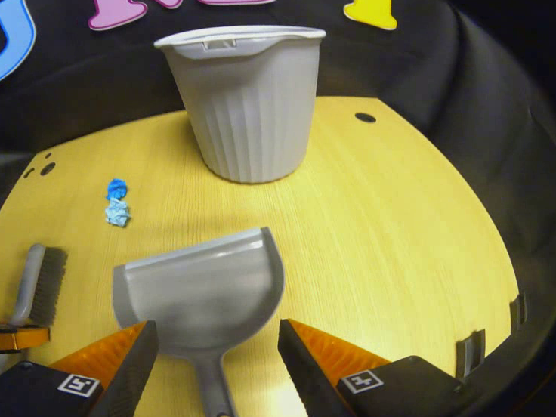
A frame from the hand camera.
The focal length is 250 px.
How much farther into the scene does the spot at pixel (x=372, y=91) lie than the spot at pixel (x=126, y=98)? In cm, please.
13.4 cm
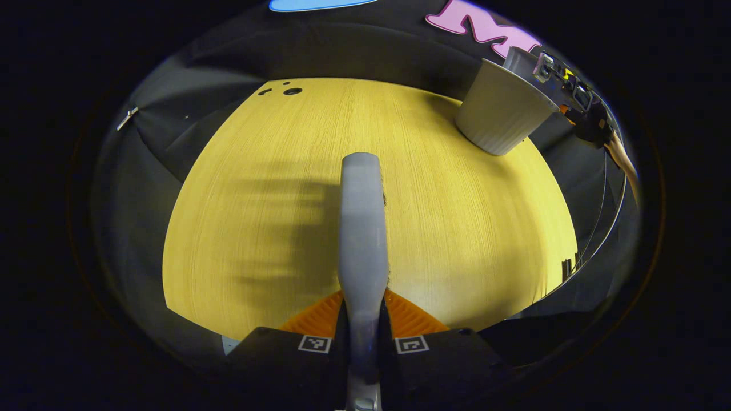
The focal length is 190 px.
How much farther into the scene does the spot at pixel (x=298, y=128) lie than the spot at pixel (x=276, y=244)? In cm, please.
8.9 cm
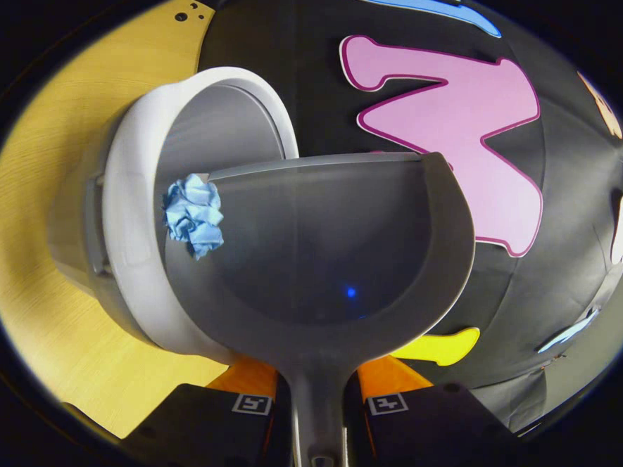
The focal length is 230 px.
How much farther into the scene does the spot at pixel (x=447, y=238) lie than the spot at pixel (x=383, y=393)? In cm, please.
6.5 cm
